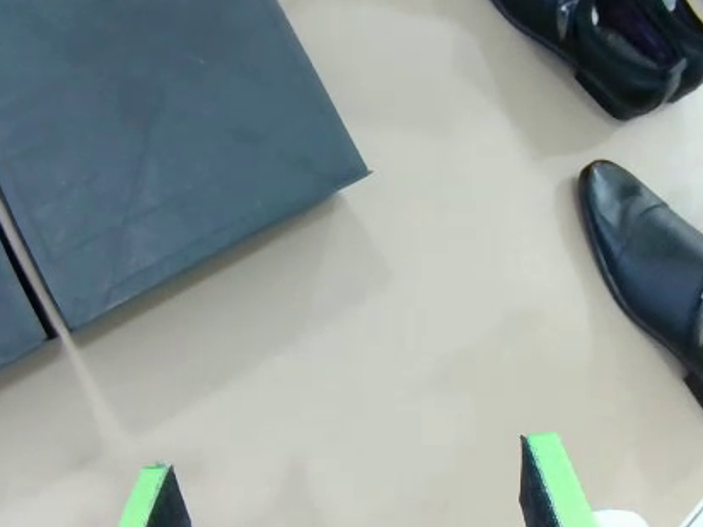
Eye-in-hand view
Find the depth of the spot at pixel (x=659, y=428). Report lengths in millimetres. Roughly is fine.
Answer:
469 mm
Please determine how far apart the spot at pixel (x=659, y=428) and the spot at pixel (x=618, y=341) are. Report lengths in millimetres. Roughly is fine.
Answer:
84 mm
The spot at pixel (x=499, y=370) is how far from the camera, in millimetres? Roughly is fine.
Answer:
449 mm
Camera distance of the spot at pixel (x=458, y=266), in millimetres? Roughly is fine.
Answer:
470 mm
